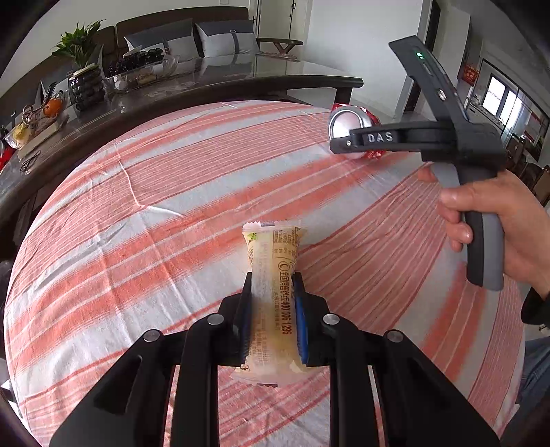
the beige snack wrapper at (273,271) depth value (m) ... 0.109
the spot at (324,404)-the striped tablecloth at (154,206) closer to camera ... spot at (324,404)
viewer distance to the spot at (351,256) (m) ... 0.150
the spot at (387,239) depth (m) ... 0.164
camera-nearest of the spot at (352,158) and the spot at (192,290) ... spot at (192,290)
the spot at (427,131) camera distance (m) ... 0.104
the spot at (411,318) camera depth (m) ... 0.120
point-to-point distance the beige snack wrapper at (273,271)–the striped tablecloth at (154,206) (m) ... 0.127
